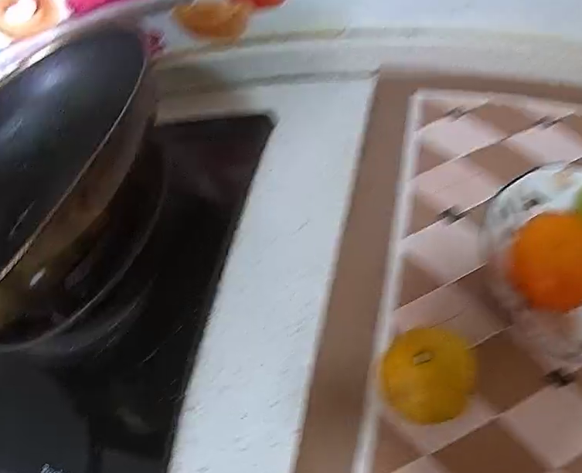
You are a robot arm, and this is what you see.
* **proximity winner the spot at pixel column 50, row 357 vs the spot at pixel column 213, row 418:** the spot at pixel column 213, row 418
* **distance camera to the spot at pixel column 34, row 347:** 38.3 cm
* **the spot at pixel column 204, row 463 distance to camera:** 29.2 cm
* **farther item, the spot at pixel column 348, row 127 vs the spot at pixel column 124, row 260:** the spot at pixel column 348, row 127
